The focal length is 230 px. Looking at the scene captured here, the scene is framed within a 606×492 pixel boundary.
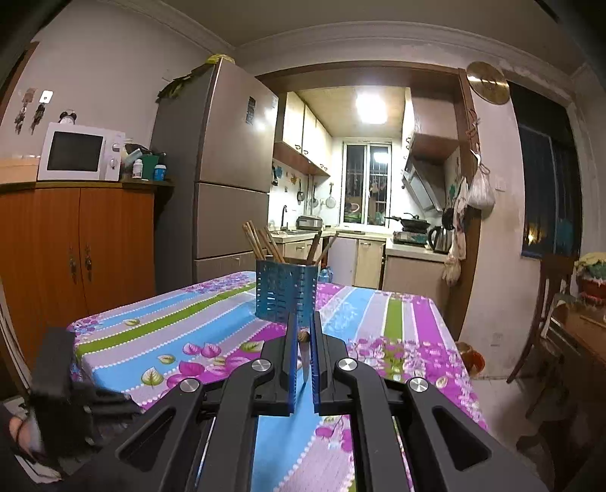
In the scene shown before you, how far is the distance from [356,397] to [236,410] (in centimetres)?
3.7

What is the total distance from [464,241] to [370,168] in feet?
8.298

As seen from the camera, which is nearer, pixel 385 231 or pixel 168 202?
pixel 168 202

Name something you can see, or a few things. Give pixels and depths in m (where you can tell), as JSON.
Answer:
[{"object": "fridge", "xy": [227, 170], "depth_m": 1.046}, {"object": "striped floral cloth", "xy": [182, 326], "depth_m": 0.441}, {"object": "microwave", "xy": [80, 151]}, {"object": "metal chopstick", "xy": [305, 365]}, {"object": "blue perforated utensil holder", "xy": [286, 295], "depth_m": 0.493}, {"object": "wooden chair", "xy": [549, 303]}]

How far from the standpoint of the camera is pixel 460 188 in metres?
1.197

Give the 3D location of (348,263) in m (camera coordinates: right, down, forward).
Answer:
(0.625, 0.077, 3.113)

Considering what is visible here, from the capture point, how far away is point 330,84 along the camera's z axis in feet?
4.796

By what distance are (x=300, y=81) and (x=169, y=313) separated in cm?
181.7

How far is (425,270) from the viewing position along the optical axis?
147.2cm

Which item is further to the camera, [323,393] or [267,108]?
[267,108]

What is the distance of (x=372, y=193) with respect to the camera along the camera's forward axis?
11.174 feet

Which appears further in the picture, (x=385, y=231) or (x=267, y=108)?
(x=385, y=231)

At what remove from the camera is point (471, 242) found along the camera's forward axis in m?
1.131

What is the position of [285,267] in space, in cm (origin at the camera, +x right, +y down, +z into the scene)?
(-3.3, 1.8, 48.2)

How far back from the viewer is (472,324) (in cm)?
113.7

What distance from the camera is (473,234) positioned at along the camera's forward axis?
1115 mm

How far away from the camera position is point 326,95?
2.041 m

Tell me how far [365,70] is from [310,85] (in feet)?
1.630
